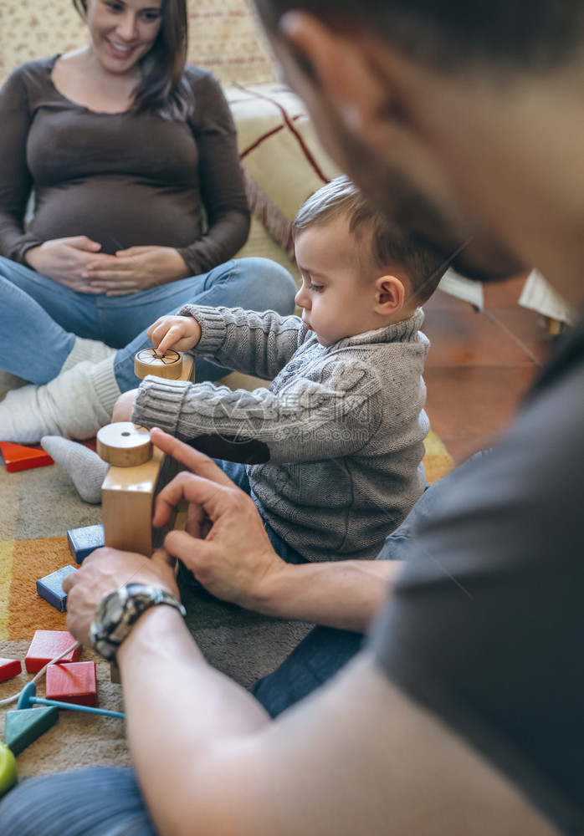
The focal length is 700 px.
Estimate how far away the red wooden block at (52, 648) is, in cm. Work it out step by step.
Opposite edges: (25, 654), (79, 654)
Actual span ≈ 5.5 cm
Span in pixels = 79 - 25 = 54 px
Distance = focal length · actual span / span in pixels = 700 · 5.5 / 54 = 71.3 cm
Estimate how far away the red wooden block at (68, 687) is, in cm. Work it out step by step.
Opposite edges: (45, 684), (96, 684)
Actual span ≈ 4.8 cm
Span in pixels = 96 - 45 = 51 px
Distance = focal length · actual span / span in pixels = 700 · 4.8 / 51 = 65.9 cm
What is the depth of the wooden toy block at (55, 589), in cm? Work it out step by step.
Opposite edges: (65, 566), (65, 611)
Actual span ≈ 5.0 cm
Span in pixels = 611 - 566 = 45 px
Distance = focal length · actual span / span in pixels = 700 · 5.0 / 45 = 77.8 cm
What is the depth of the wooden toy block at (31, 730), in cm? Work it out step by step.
Opposite edges: (8, 747), (56, 707)
Actual span ≈ 5.6 cm
Span in pixels = √((56 - 8)² + (747 - 707)²) = 62 px
Distance = focal length · actual span / span in pixels = 700 · 5.6 / 62 = 63.2 cm
